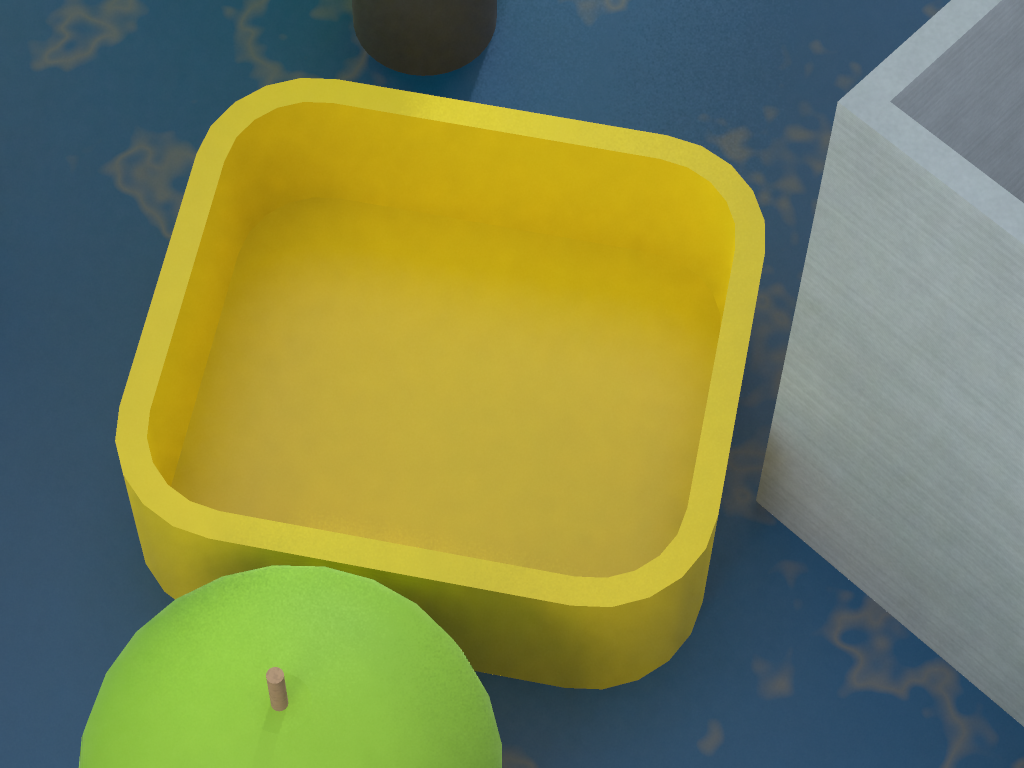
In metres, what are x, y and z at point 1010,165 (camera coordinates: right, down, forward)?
(0.079, -0.035, 0.429)

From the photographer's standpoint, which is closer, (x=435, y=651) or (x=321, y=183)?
(x=435, y=651)

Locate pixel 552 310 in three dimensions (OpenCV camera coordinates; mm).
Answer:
(7, -13, 480)

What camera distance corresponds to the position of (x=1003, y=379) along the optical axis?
37.7 cm

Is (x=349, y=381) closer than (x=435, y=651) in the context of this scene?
No

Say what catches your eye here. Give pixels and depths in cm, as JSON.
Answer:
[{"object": "tray", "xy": [450, 369], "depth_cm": 47.4}]

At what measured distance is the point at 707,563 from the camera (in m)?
0.438

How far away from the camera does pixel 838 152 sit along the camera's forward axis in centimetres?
36.9

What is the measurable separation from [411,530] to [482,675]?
28 mm

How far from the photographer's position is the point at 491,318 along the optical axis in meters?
0.479

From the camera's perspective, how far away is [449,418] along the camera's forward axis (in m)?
0.469

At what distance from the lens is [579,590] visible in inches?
16.55

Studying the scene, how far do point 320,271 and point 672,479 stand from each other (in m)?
0.075

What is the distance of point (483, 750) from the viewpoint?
0.398 meters

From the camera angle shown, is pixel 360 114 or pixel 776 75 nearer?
pixel 360 114

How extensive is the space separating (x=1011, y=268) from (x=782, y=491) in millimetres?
106

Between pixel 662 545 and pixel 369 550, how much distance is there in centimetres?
5.9

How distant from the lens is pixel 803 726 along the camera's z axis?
44.6cm
